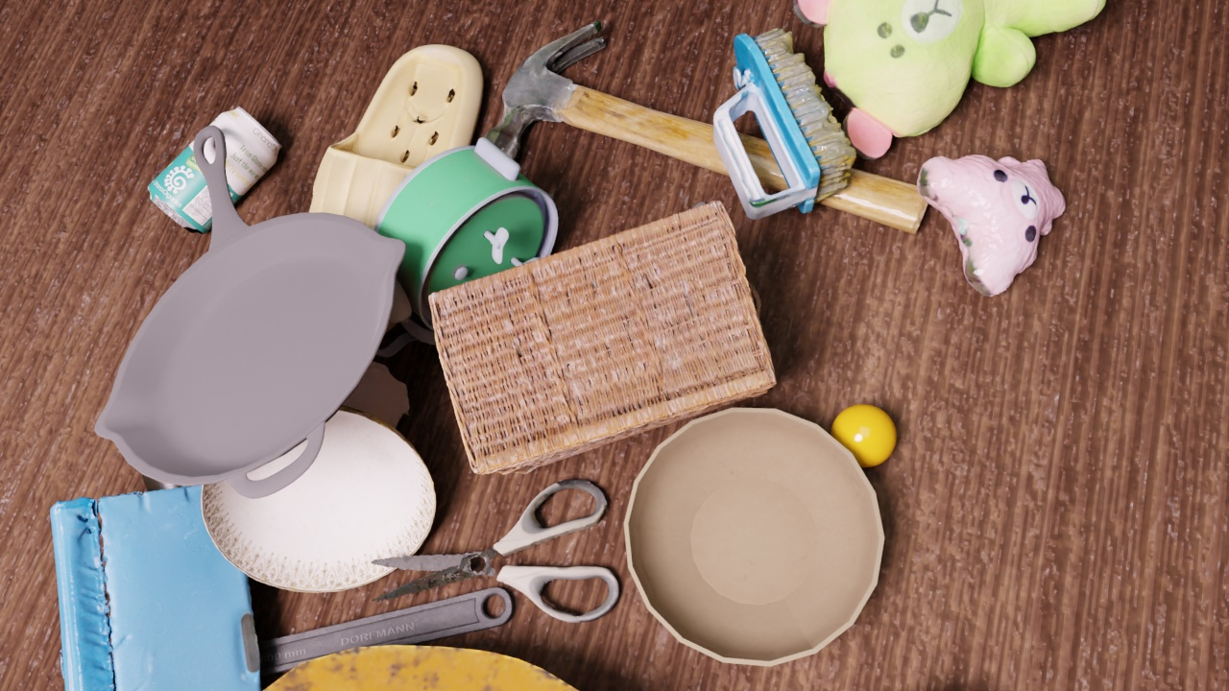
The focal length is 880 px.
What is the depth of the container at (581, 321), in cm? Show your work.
Edges: (447, 390), (750, 292)
Physical size ≈ 20.3 cm
Size in the image = √((750 - 447)² + (390 - 292)²) = 318 px
Distance = focal length × physical size / size in the image = 880 × 20.3 / 318 = 56.2 cm
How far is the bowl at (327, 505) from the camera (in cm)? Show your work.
Edges: (229, 563), (420, 456)
Physical size ≈ 14.6 cm
Size in the image = √((420 - 229)² + (563 - 456)²) = 219 px
Distance = focal length × physical size / size in the image = 880 × 14.6 / 219 = 58.7 cm
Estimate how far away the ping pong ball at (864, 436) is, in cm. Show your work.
Edges: (842, 410), (887, 459)
Physical size ≈ 4.2 cm
Size in the image = √((887 - 842)² + (459 - 410)²) = 67 px
Distance = focal length × physical size / size in the image = 880 × 4.2 / 67 = 55.2 cm
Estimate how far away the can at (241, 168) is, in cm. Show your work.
Edges: (169, 217), (262, 125)
Physical size ≈ 10.7 cm
Size in the image = √((262 - 169)² + (217 - 125)²) = 131 px
Distance = focal length × physical size / size in the image = 880 × 10.7 / 131 = 71.9 cm
